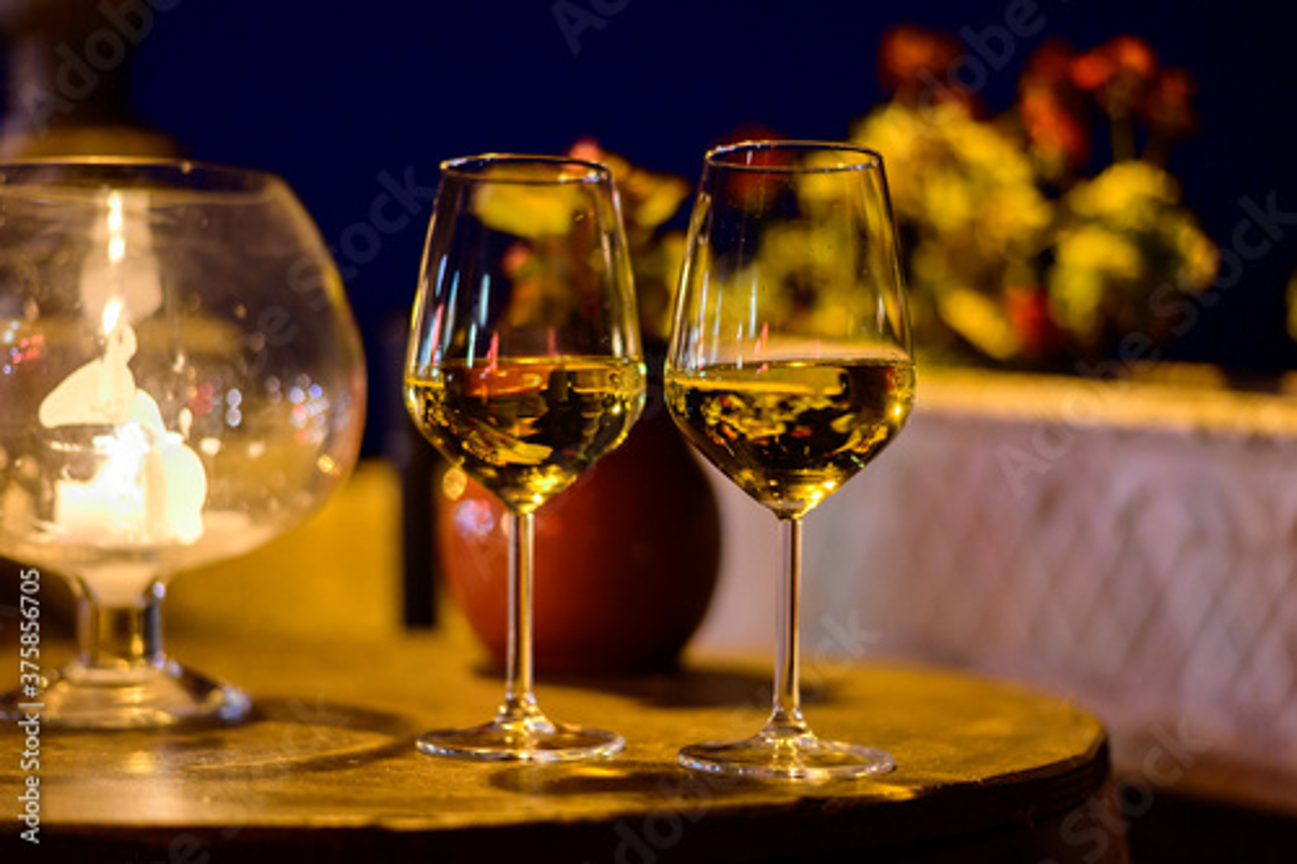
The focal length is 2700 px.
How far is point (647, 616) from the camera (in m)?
1.107
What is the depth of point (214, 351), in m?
0.996
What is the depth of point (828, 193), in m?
0.896
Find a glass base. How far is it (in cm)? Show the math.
Location: (787, 758)
Endpoints: (680, 756), (893, 761)
Apparent size = sqrt((893 - 680)**2 + (761 - 756)**2) = 213 px
Actual size ~ 7.1 cm
Distance = focal length * actual size / apparent size = 2700 * 7.1 / 213 = 90.0 cm
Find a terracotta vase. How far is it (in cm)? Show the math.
Location: (595, 556)
Endpoints: (452, 595), (719, 522)
Apparent size = sqrt((719 - 452)**2 + (595 - 522)**2) = 277 px
Actual size ~ 11.4 cm
Distance = focal length * actual size / apparent size = 2700 * 11.4 / 277 = 111.1 cm
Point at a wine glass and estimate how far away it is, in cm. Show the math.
Location: (792, 374)
Endpoints: (787, 774), (792, 141)
Apparent size = sqrt((792 - 787)**2 + (774 - 141)**2) = 633 px
Actual size ~ 21.0 cm
Distance = focal length * actual size / apparent size = 2700 * 21.0 / 633 = 89.6 cm
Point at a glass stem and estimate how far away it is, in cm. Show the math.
Location: (789, 639)
Endpoints: (787, 735), (792, 520)
Apparent size = sqrt((792 - 787)**2 + (735 - 520)**2) = 215 px
Actual size ~ 7.3 cm
Distance = focal length * actual size / apparent size = 2700 * 7.3 / 215 = 91.7 cm
